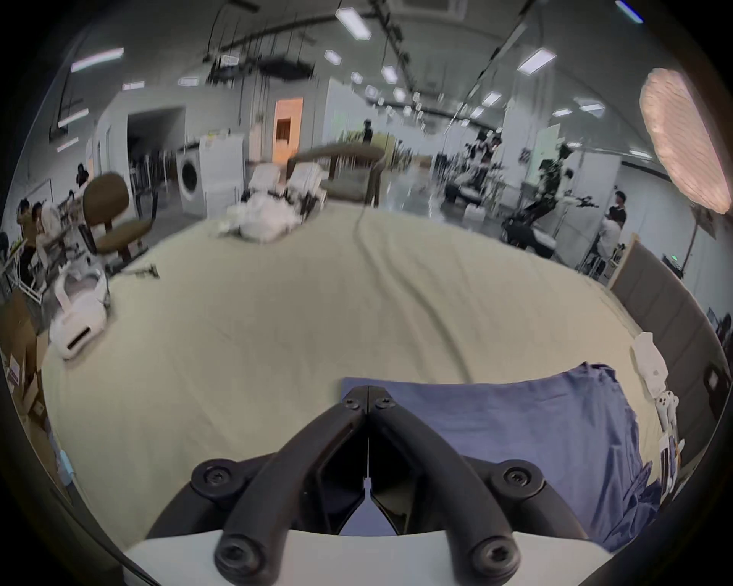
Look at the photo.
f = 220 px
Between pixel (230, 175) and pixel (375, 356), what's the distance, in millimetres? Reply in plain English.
From pixel (230, 175) to pixel (375, 356) it is 2452 mm.
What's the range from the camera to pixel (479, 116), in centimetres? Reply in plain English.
In camera coordinates, pixel (479, 116) has a depth of 455.0 cm.
